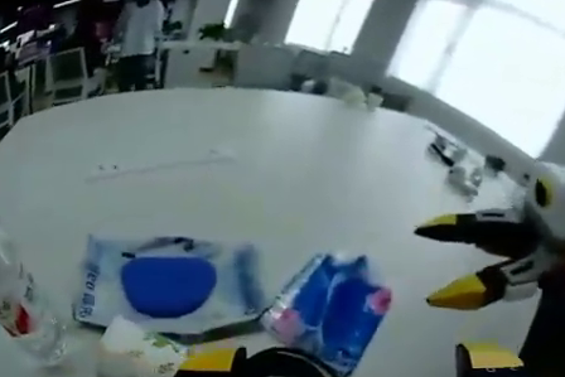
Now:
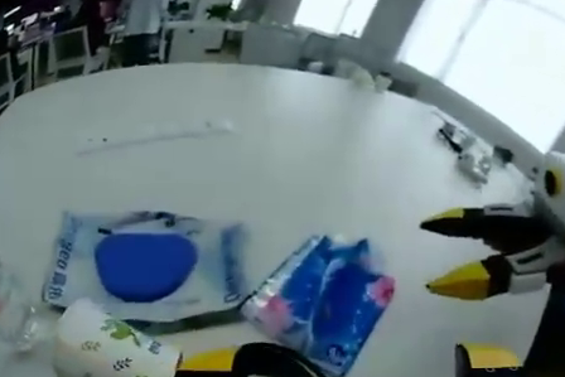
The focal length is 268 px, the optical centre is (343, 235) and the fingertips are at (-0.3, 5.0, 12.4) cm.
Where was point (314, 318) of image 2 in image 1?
[323, 325]
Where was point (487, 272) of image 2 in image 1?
[483, 285]
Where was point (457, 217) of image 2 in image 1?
[450, 223]
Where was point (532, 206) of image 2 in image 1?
[523, 211]
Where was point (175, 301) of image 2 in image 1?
[200, 316]
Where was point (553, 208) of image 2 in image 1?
[543, 217]
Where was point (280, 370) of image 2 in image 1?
[294, 370]
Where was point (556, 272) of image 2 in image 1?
[547, 280]
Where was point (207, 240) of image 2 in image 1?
[224, 261]
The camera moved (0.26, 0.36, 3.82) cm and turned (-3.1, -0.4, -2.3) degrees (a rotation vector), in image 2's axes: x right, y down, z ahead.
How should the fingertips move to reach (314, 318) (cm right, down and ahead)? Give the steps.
Match in image 1: (323, 325)
Lens distortion: too large to triangulate
Depth by eye ≈ 20.0 cm
Right of the camera ≈ -2.2 cm
Down from the camera ≈ 6.4 cm
From the fingertips = (right, down, depth) - fingertips = (-2.2, 6.4, 20.0) - (-0.3, 5.0, 12.4) = (-1.9, 1.4, 7.6) cm
Between the fingers? no
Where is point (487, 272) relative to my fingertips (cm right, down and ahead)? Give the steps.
Match in image 1: (483, 285)
Lens distortion: too large to triangulate
Depth by eye ≈ 17.3 cm
Right of the camera ≈ 10.4 cm
Down from the camera ≈ 2.7 cm
From the fingertips = (right, down, depth) - fingertips = (10.4, 2.7, 17.3) - (-0.3, 5.0, 12.4) = (10.7, -2.3, 4.9) cm
Between the fingers? no
